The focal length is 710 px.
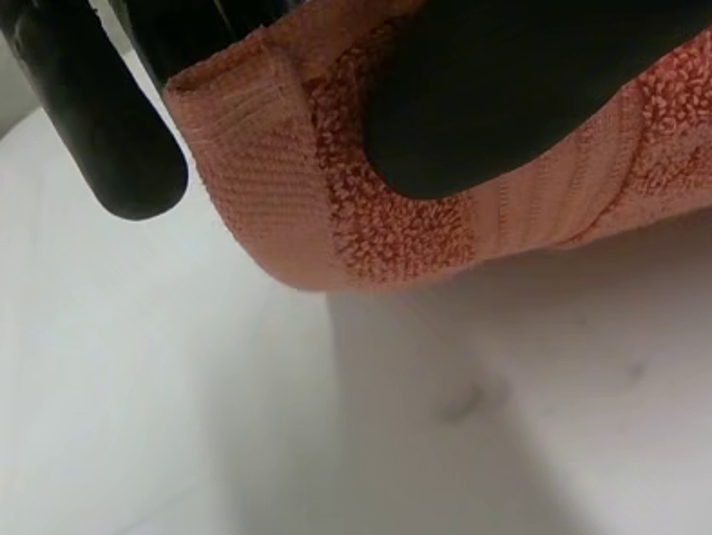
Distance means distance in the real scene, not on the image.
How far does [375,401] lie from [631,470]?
0.292 feet

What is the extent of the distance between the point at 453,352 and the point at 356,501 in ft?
0.20

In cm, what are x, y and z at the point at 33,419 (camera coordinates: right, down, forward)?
(-15.7, 7.4, 34.6)

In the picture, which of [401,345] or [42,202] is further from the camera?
[42,202]

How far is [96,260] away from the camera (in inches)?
16.69

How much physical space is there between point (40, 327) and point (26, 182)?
0.715 ft

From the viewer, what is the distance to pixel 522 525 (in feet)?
0.68

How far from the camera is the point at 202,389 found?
0.31 metres

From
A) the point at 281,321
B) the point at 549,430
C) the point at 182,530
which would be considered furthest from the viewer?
the point at 281,321

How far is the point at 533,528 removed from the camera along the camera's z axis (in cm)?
20.7

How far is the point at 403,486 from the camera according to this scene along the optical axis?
0.764 feet

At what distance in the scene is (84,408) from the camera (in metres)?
0.33

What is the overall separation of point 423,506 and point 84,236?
0.31 metres

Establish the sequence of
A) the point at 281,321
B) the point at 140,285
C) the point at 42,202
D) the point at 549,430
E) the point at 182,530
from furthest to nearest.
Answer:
1. the point at 42,202
2. the point at 140,285
3. the point at 281,321
4. the point at 182,530
5. the point at 549,430

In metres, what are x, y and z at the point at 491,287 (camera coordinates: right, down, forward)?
(0.051, 0.007, 0.272)

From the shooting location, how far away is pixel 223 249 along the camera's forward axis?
0.37 meters

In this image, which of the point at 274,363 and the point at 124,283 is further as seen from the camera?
the point at 124,283

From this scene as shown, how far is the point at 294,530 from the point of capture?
0.789 feet

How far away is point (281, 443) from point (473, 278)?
0.10 meters

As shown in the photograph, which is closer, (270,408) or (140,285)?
(270,408)

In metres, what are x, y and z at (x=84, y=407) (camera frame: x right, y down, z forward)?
(-0.128, 0.065, 0.335)

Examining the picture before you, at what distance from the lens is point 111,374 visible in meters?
0.34

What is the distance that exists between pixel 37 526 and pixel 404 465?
0.16m
